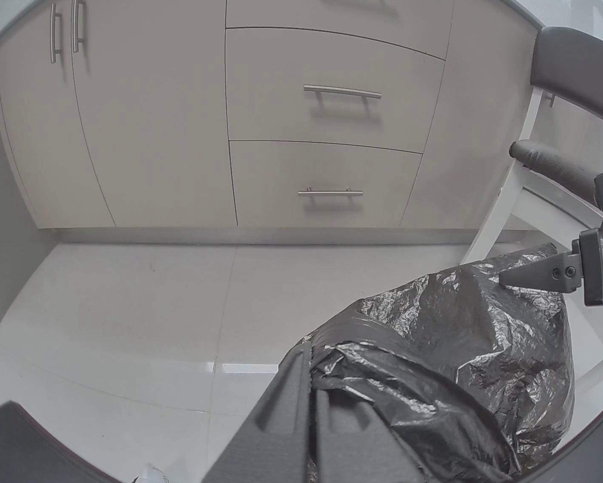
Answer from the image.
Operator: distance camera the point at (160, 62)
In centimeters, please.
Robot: I'd say 30.3 cm.
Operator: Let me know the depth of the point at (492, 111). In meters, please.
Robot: About 0.387 m from the camera.
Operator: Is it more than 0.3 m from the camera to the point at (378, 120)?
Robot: Yes.
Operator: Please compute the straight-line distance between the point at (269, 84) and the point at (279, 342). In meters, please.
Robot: It's about 0.519 m.
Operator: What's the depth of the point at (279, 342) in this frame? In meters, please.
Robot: The depth is 0.442 m.
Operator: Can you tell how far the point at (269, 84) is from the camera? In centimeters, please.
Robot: Close to 36.1 cm.
